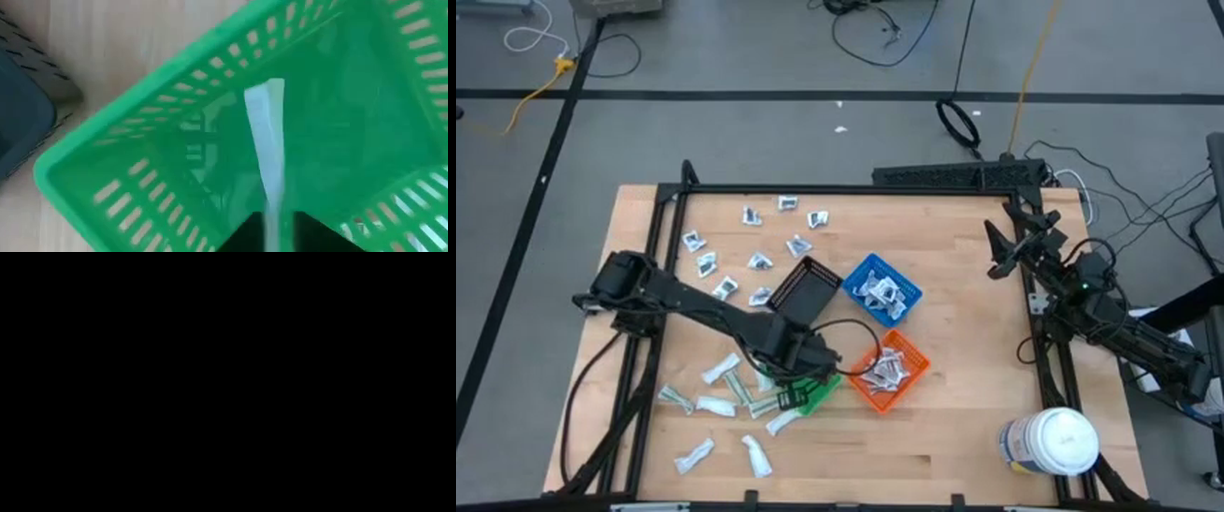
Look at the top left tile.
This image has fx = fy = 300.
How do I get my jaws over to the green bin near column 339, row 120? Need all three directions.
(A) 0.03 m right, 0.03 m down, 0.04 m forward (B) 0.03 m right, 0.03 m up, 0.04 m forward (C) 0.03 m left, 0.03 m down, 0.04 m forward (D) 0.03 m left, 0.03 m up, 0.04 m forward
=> B
